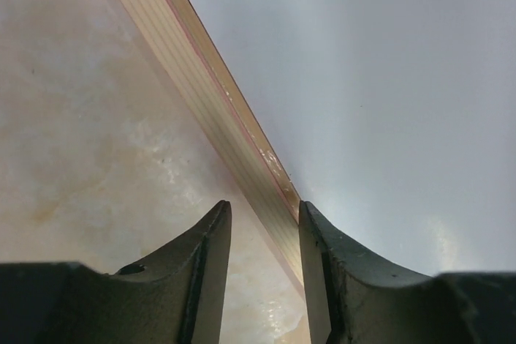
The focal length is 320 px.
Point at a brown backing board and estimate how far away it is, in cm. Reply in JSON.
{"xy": [161, 11], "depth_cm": 12.3}
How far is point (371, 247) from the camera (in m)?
0.181
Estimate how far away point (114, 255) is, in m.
0.170
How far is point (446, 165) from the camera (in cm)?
16.3
